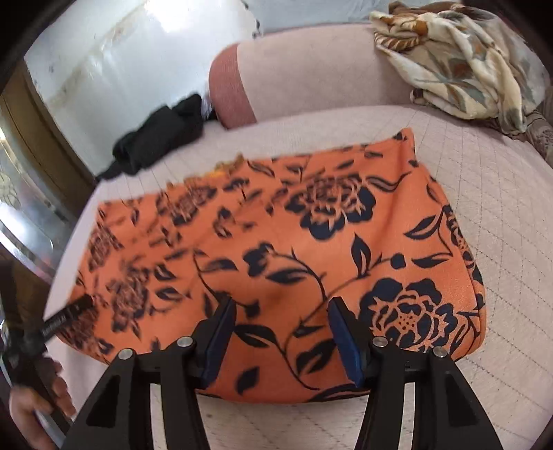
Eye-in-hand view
[request] How far into the scene is the spot at (x=223, y=160), counting from the camera? Use centimetres. Answer in JSON.
[reply] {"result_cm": 33.8}
[request] Please report the distance between the lens and the spot at (x=150, y=234). Use centimetres. Answer in JSON.
[reply] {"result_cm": 23.6}
[request] How far is the spot at (x=188, y=131) away from the spot at (x=321, y=267)? Use centimetres. Answer in JSON.
[reply] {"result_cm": 48.0}
[request] Who's farther from the camera here, the spot at (x=321, y=267) or the spot at (x=194, y=346)? Answer in JSON.
[reply] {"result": "spot at (x=321, y=267)"}
